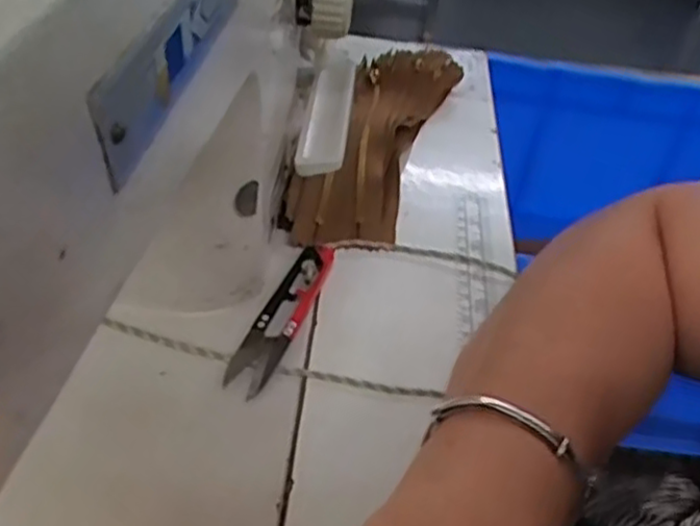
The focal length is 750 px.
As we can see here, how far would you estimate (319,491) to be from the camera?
1.016 feet

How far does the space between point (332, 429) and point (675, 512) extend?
21.91 inches

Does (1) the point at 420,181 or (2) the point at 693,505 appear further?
(2) the point at 693,505

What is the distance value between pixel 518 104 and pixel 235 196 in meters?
0.580

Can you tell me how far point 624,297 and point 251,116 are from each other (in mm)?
173

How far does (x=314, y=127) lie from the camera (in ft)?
1.263

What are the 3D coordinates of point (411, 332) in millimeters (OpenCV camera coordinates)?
(33, 37, 393)

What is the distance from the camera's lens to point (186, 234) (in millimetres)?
351

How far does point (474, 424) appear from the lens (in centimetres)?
27.1

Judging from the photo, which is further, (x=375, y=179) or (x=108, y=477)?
(x=375, y=179)

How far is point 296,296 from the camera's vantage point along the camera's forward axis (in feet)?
1.266

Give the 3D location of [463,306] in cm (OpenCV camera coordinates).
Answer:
(6.1, 2.4, 40.6)

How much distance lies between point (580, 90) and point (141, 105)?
2.259 ft

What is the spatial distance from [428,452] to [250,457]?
88 millimetres

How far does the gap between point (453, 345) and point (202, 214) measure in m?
0.144

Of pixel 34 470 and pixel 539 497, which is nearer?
pixel 539 497

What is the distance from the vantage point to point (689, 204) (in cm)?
34.1

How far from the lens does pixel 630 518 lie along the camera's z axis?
0.755 m

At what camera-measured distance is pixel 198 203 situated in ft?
1.119

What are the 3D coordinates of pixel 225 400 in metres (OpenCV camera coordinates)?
(-0.056, 0.062, 0.338)

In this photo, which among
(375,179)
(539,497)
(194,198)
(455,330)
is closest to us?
(539,497)

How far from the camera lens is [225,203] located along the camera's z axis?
340 millimetres

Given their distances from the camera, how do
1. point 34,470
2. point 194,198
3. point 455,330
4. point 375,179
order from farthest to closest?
point 375,179, point 455,330, point 194,198, point 34,470
